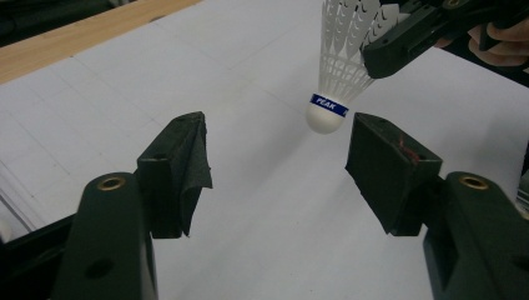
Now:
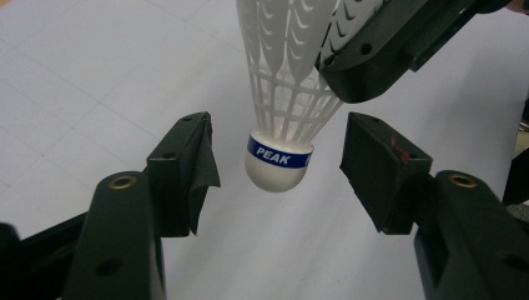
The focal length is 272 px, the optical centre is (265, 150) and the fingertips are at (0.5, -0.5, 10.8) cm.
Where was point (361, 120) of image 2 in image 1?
[367, 121]
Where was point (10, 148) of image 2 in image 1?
[76, 145]
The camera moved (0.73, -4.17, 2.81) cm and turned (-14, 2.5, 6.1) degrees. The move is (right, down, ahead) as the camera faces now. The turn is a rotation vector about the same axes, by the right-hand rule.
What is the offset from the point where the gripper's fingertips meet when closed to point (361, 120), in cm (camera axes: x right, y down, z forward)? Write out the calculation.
Same point in image 1: (367, 121)
Lens distortion: small
Corrected for the turn = (367, 121) rotated by (14, -2.5, -6.1) degrees = (352, 41)
Parallax in y = 41 - 120 = -79 px
Pixels from centre = 41 - 150 = -109 px
Depth = (focal length * move down - pixels from centre * move ahead) / parallax = (272 * (-4.17) - (-109) * 2.81) / (-79) = (-1134.24 - (-306.29)) / (-79) = -827.95 / (-79) = 10.5 cm
Right of the camera = (x - centre x) * depth / focal length = (361 - 265) * 10.5 / 272 = 3.7 cm
Down from the camera = (y - centre y) * depth / focal length = (120 - 150) * 10.5 / 272 = -1.2 cm
From the fingertips = (right, down, depth) - fingertips = (3.7, -1.2, 10.5) - (0.5, -0.5, 10.8) = (3.2, -0.7, -0.3) cm
Would the fingertips close on that exact spot? maybe
